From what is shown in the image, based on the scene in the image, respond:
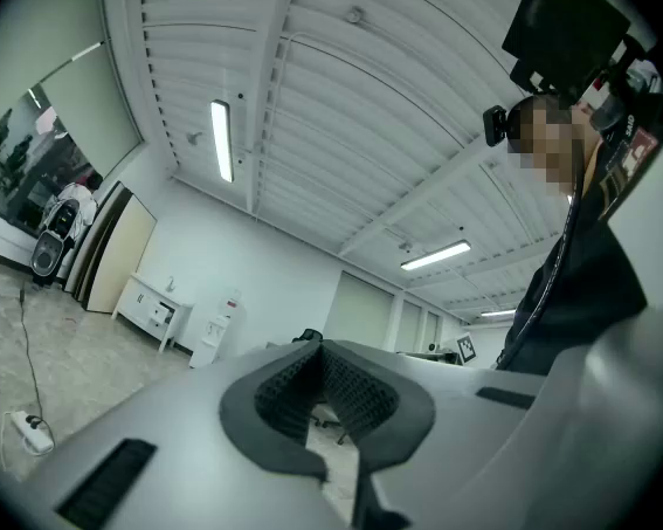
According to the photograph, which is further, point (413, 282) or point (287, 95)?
point (413, 282)

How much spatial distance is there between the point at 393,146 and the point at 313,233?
2.281 meters

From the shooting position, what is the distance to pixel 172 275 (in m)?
2.428

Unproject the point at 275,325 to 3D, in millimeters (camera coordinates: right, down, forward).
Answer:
(-986, 1093, 2987)

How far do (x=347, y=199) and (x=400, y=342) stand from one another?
3.607 metres

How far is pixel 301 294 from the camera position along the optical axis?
3.325m

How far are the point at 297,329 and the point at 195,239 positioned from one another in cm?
253.7

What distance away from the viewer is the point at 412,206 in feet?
6.316

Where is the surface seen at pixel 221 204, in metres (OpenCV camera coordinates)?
(-2.218, -1.225, 3.090)

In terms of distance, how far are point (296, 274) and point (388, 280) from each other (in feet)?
6.891

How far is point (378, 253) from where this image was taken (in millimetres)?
3494

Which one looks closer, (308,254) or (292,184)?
(292,184)

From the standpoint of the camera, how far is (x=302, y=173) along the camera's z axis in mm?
2198

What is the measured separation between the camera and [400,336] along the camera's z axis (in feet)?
13.581

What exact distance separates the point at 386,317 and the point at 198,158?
515.5 centimetres

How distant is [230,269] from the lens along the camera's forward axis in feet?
9.518

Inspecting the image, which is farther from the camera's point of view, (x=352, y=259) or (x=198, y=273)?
(x=352, y=259)

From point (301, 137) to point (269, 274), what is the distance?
2.336 m

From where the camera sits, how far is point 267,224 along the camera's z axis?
338.9 cm

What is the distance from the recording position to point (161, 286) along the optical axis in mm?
2309

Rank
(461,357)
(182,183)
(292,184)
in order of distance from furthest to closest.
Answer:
(182,183) → (292,184) → (461,357)

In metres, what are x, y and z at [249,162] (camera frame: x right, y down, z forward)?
(-1.047, -1.331, 1.942)

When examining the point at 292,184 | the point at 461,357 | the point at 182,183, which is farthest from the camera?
the point at 182,183
